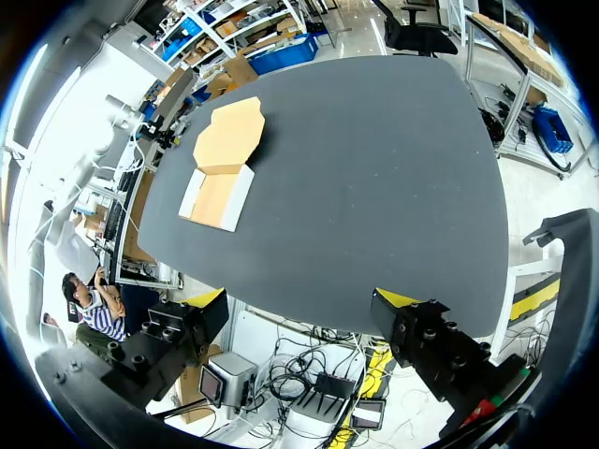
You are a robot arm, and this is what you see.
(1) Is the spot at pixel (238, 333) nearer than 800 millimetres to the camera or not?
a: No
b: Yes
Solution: a
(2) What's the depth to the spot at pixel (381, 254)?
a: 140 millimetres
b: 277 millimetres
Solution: b
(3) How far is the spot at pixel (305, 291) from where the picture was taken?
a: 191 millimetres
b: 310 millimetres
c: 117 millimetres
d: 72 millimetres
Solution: b
